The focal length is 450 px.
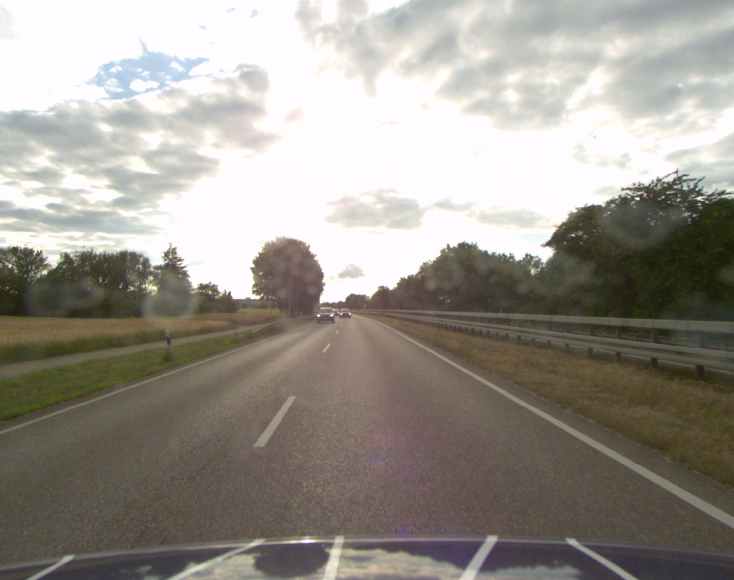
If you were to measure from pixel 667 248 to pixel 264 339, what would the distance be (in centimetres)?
2386

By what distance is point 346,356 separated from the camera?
1516 centimetres

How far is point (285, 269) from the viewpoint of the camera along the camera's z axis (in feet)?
199

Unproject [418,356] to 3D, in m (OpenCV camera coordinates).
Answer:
(1.57, 2.15, 14.47)

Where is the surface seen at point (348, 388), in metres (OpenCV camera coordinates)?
(-0.42, 2.02, 9.12)

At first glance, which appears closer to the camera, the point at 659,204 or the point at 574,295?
the point at 659,204

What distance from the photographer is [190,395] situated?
28.7 feet

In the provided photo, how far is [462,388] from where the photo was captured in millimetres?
8827

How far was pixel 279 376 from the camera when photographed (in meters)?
11.0

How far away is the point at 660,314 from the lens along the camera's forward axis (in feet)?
92.5

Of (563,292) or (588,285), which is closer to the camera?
(588,285)

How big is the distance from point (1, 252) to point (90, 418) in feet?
237

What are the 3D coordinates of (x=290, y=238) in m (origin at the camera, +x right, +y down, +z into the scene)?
(-11.29, -7.28, 64.81)

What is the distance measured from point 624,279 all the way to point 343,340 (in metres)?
20.4

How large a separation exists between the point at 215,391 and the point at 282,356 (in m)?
6.62

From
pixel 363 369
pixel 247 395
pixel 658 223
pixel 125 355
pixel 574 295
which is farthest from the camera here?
pixel 574 295

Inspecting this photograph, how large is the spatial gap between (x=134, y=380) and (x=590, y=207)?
112 feet

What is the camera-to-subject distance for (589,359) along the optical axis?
42.4ft

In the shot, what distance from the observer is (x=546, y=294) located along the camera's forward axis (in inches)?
1823

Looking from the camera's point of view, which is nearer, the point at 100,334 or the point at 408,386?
the point at 408,386

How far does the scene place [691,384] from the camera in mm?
9021

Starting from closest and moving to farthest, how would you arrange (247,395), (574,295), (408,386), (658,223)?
(247,395), (408,386), (658,223), (574,295)

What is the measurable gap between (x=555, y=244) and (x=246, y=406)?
34899mm
